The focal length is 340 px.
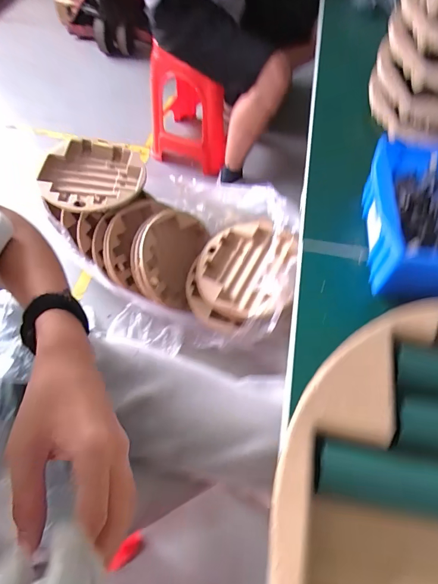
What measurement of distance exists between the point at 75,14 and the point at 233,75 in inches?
58.04

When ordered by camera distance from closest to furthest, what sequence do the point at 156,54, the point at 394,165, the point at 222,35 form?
the point at 394,165, the point at 222,35, the point at 156,54

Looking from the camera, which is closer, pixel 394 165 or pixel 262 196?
pixel 394 165

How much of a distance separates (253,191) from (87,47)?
1.51 meters

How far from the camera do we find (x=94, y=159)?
1.06 meters

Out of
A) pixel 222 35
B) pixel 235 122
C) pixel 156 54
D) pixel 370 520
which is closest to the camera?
pixel 370 520

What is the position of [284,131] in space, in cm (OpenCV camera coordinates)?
(28.4, -69.8, 150.2)

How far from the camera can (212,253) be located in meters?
1.02

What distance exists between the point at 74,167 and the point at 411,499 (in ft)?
3.65

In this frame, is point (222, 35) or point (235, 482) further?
point (222, 35)

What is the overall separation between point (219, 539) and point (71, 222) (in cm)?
95.0

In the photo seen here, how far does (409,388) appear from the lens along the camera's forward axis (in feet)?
0.74

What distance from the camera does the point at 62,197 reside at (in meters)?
0.98

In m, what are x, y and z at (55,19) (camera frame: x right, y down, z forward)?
(-0.935, -1.553, 1.968)

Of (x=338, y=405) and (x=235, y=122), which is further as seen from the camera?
(x=235, y=122)

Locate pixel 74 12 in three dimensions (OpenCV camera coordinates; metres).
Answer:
(-0.787, -1.517, 1.873)

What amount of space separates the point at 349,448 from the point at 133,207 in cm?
99.5

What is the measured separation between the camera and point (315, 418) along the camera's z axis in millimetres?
214

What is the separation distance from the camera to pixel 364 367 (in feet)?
0.74

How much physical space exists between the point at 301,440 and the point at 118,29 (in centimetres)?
229.4

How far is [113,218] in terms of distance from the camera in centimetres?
101.3

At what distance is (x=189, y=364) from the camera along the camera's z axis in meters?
0.48

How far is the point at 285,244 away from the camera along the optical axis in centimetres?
101.6
